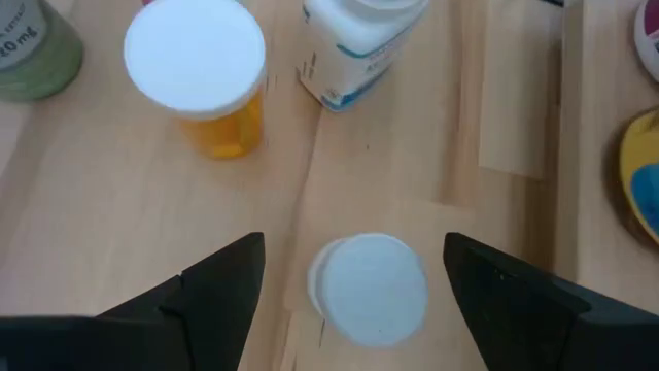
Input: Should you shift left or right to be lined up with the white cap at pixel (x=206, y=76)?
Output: left
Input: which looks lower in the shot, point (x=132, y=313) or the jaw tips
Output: point (x=132, y=313)
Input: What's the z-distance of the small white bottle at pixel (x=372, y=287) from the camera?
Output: 10 cm
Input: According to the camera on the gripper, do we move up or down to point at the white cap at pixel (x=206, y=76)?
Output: up
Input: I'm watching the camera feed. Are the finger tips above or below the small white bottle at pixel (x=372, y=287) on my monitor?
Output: above
